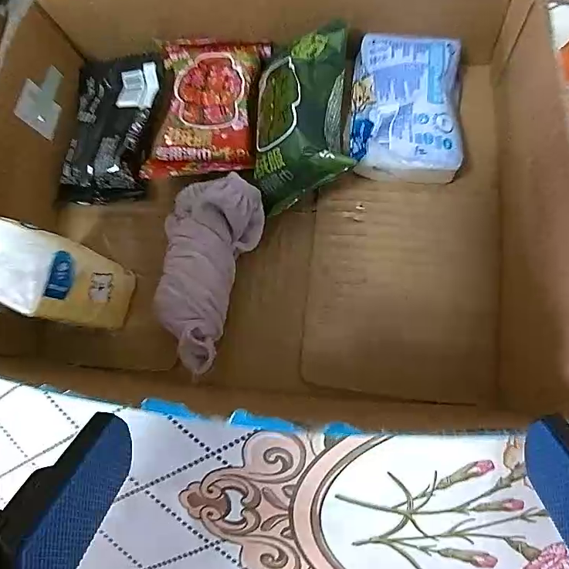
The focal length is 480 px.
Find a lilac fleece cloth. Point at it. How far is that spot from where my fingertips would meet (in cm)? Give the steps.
Where the fingertips would meet: pixel (329, 411), depth ≈ 12.9 cm
Lilac fleece cloth: pixel (215, 221), depth ≈ 27.4 cm
Forward = object depth − fingertip depth = 27.4 − 12.9 = 14.5 cm
Right of the fingertips ≈ -6.6 cm
Down from the fingertips ≈ -7.1 cm
Straight-line distance = √(forward² + right² + down²) = √(14.5² + (-6.6)² + (-7.1)²) = 17.4 cm
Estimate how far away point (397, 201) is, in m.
0.303
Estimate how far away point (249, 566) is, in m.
0.281
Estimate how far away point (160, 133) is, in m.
0.295
